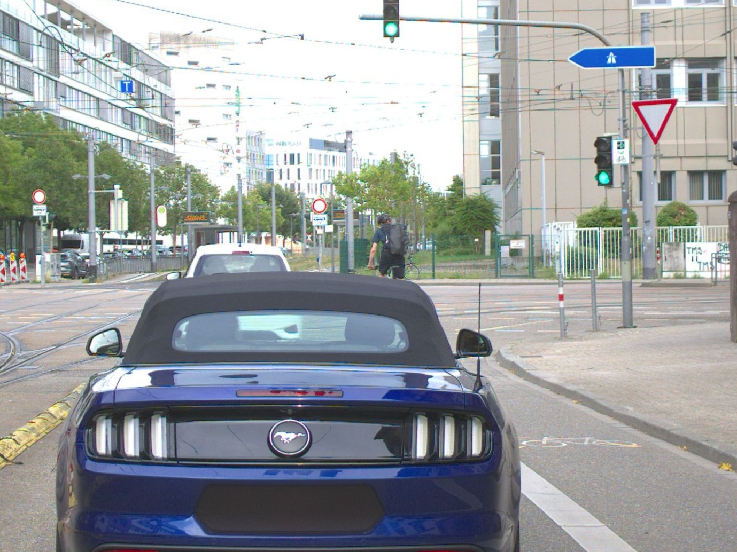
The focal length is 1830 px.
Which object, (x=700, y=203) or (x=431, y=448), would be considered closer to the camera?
(x=431, y=448)

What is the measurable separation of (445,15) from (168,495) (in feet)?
77.9

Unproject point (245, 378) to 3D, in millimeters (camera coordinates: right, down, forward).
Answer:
(-474, 392, 7048)

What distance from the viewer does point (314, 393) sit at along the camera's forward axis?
6.65 m

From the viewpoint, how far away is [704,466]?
13046 millimetres

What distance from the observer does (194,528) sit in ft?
21.4

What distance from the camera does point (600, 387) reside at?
19024 mm

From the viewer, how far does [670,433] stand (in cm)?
1496

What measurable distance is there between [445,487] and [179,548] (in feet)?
3.20

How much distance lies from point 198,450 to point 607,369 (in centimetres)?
1509

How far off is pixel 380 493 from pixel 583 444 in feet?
26.0

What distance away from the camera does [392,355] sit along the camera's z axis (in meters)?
8.20

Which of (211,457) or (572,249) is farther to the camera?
(572,249)

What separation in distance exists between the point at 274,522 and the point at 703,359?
15.8 m

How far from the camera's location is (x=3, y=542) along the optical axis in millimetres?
9315

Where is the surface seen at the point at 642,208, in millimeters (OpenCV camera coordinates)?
(11115, -2725, 74537)

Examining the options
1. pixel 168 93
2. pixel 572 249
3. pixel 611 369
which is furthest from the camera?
pixel 572 249

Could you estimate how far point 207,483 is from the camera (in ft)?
21.3

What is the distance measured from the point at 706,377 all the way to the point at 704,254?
50532mm

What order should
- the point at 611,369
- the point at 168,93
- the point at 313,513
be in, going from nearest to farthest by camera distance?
the point at 313,513, the point at 611,369, the point at 168,93

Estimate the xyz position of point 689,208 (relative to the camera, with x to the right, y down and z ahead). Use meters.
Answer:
(12.91, -2.71, 73.92)

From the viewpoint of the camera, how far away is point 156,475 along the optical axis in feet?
21.5

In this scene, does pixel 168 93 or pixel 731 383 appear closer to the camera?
pixel 731 383
